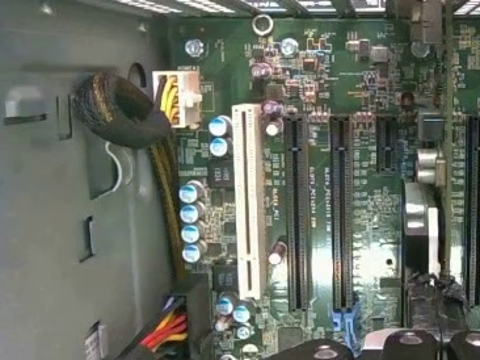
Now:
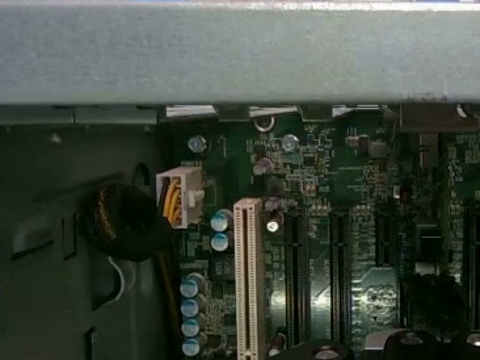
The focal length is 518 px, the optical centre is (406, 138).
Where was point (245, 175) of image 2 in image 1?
[244, 80]
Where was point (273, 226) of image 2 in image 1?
[272, 130]
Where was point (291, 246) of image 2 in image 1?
[291, 150]
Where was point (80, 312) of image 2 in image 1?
[78, 196]
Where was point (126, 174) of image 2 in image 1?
[121, 68]
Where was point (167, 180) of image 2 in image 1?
[163, 78]
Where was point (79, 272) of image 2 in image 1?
[75, 156]
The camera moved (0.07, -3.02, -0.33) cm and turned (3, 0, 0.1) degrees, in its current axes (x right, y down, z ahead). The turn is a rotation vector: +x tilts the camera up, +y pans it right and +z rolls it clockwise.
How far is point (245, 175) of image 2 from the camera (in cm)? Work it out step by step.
Same point in image 1: (244, 80)
Lens distortion: small
Without the rotation = (244, 80) rotated by (-3, 0, -0.1) degrees = (245, 108)
Shift in y = 108 - 175 = -67 px
Pixels from centre = 108 - 138 = -30 px
Depth = (focal length × move down - pixels from centre × move ahead) / shift = (518 × (-3.02) - (-30) × (-0.33)) / (-67) = (-1564.36 - 9.9) / (-67) = -1574.26 / (-67) = 23.5 cm
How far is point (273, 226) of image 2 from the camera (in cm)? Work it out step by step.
Same point in image 1: (272, 130)
Lens distortion: small
Without the rotation = (272, 130) rotated by (-3, 0, -0.1) degrees = (272, 157)
Shift in y = 157 - 226 = -69 px
Pixels from centre = 157 - 138 = 19 px
Depth = (focal length × move down - pixels from centre × move ahead) / shift = (518 × (-3.02) - 19 × (-0.33)) / (-69) = (-1564.36 - (-6.27)) / (-69) = -1558.09 / (-69) = 22.6 cm
